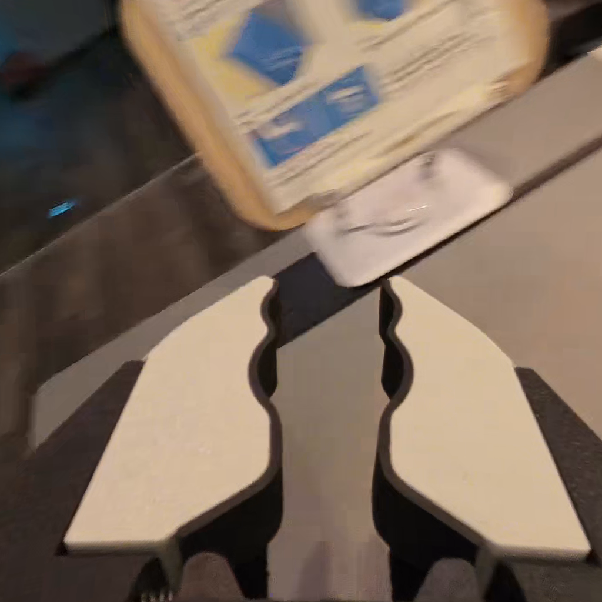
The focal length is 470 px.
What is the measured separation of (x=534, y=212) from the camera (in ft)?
1.69

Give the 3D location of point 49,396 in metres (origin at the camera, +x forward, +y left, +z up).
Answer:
(0.655, 0.332, -0.129)

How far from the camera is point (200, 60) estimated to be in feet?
1.33

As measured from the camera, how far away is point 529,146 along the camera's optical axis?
1.929ft

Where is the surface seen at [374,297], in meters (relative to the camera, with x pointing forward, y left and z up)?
(0.530, -0.085, 0.003)

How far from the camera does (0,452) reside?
1812 mm

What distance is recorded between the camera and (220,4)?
15.58 inches

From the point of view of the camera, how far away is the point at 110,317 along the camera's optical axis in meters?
2.09

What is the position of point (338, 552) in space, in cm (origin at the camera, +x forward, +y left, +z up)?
(37.0, -3.1, -20.1)

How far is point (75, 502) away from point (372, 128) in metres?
0.43

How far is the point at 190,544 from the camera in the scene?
0.210ft

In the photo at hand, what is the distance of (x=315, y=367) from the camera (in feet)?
1.64

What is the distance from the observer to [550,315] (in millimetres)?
424
